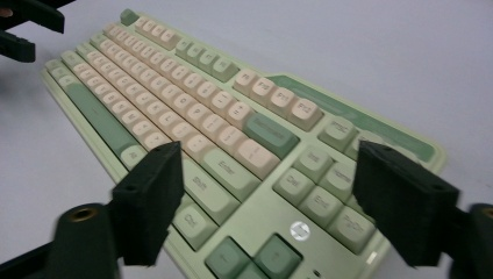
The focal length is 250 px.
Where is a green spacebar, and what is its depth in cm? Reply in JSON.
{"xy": [127, 149], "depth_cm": 18.6}
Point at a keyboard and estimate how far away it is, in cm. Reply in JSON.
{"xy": [148, 88], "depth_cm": 23.0}
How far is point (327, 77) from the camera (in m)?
0.242
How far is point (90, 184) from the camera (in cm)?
20.7
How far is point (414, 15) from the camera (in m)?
0.284
